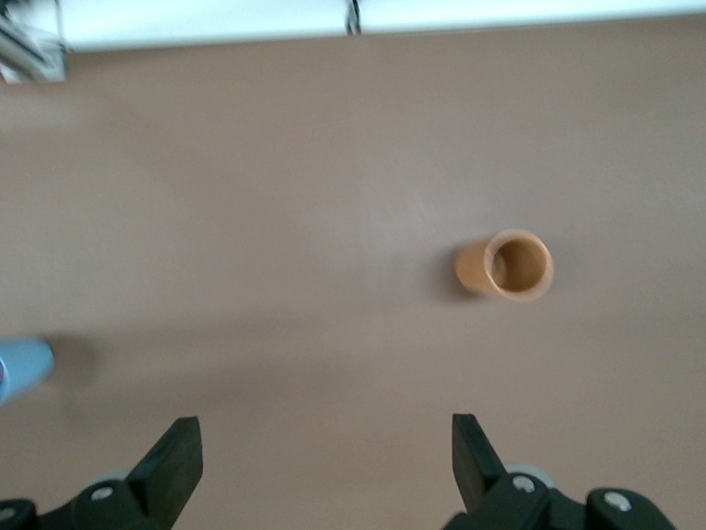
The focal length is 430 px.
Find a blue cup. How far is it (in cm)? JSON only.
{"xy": [25, 358], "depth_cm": 54.1}
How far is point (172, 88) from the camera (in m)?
0.61
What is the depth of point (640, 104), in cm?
65.0
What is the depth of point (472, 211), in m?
0.64
